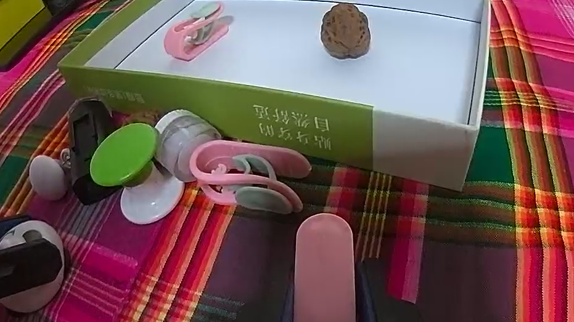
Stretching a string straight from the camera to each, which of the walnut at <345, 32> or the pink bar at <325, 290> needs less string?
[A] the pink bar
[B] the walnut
A
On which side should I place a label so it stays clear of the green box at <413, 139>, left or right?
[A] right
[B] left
B
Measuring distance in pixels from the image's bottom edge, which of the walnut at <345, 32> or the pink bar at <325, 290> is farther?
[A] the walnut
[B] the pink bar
A
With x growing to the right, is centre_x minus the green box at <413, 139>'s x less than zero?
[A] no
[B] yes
B
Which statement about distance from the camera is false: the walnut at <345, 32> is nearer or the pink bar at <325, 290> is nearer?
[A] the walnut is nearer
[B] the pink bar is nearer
A
